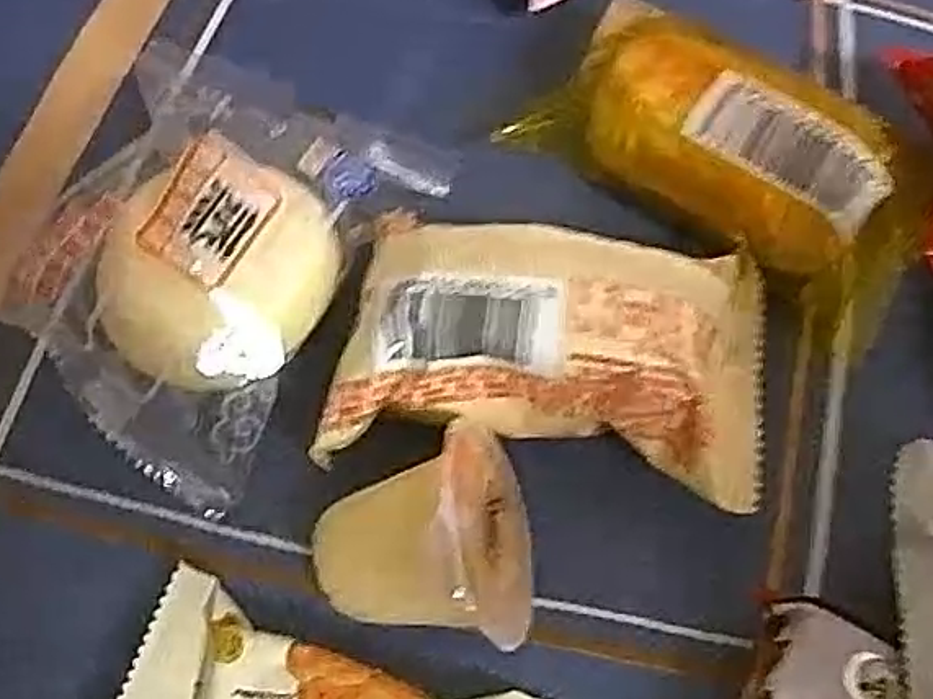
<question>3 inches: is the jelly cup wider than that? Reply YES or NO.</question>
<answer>NO</answer>
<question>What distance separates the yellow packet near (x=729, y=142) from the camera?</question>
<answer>Maybe 8.5 inches.</answer>
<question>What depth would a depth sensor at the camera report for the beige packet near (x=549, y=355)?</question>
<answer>Roughly 7.6 inches.</answer>
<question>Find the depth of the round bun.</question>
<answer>I'd say 8.1 inches.</answer>
